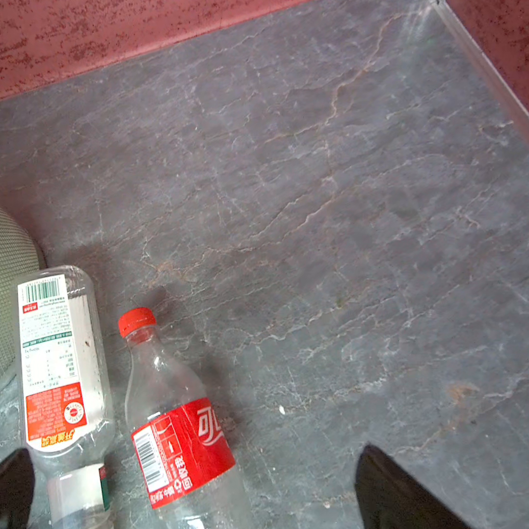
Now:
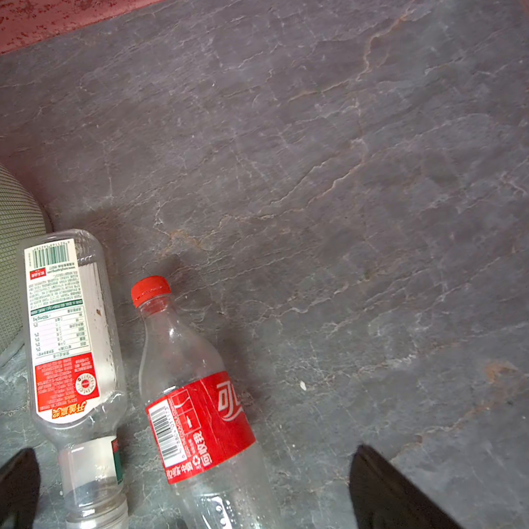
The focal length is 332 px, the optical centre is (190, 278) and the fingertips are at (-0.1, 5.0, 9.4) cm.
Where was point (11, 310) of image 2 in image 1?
[4, 342]
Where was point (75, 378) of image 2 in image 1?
[64, 407]
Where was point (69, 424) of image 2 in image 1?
[58, 452]
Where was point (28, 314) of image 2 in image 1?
[20, 346]
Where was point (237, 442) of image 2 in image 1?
[217, 465]
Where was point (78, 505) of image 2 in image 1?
out of view
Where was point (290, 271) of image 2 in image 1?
[268, 300]
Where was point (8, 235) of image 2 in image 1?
[2, 271]
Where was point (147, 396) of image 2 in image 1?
[133, 423]
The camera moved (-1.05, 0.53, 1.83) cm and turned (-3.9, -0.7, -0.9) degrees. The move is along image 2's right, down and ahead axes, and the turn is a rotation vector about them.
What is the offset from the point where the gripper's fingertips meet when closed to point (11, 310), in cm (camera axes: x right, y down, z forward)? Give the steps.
Match in image 1: (4, 342)
Lens distortion: small
With the camera's turn undone = (4, 342) rotated by (3.9, 0.7, 0.9) degrees = (10, 316)
Disparity in y = 316 - 310 = 6 px, too small to triangulate
Estimated depth ≈ 27.3 cm
Right of the camera ≈ -14.8 cm
Down from the camera ≈ 2.4 cm
Offset = (right, down, depth) - fingertips = (-14.8, 2.4, 27.3) - (-0.1, 5.0, 9.4) = (-14.7, -2.6, 17.9) cm
Between the fingers? no
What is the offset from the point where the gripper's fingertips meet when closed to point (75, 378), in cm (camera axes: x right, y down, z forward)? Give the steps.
Match in image 1: (64, 407)
Lens distortion: small
With the camera's turn undone = (64, 407) rotated by (3.9, 0.7, 0.9) degrees = (70, 379)
Disparity in x = 70 - 75 = -5 px, too small to triangulate
Estimated depth ≈ 22.3 cm
Right of the camera ≈ -7.7 cm
Down from the camera ≈ 6.3 cm
Offset = (right, down, depth) - fingertips = (-7.7, 6.3, 22.3) - (-0.1, 5.0, 9.4) = (-7.6, 1.3, 12.9) cm
Between the fingers? no
